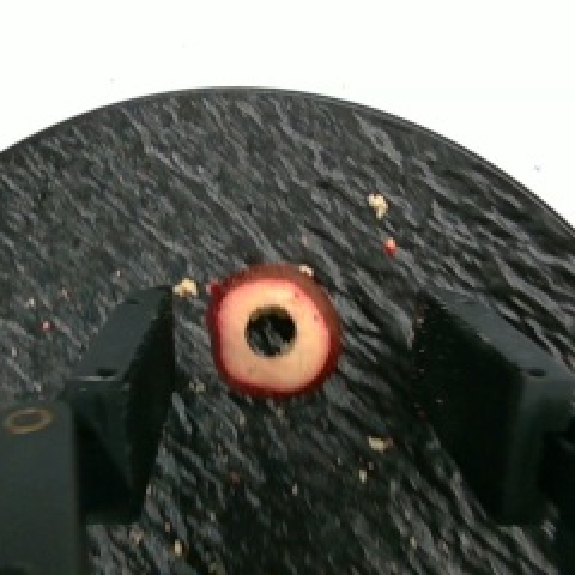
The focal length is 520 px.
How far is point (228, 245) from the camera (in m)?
0.130
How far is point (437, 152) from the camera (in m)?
0.121
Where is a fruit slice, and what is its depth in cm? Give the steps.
Location: (271, 315)
Opposite edges: (263, 264), (286, 394)
Size in the image = sqrt((286 - 263)^2 + (394 - 264)^2) = 132 px
Actual size: about 2.8 cm
Distance from the camera = focal length * actual size / size in the image = 520 * 2.8 / 132 = 11.0 cm
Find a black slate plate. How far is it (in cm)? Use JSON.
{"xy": [190, 185], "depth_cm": 13.0}
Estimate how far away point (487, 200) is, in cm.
11.9
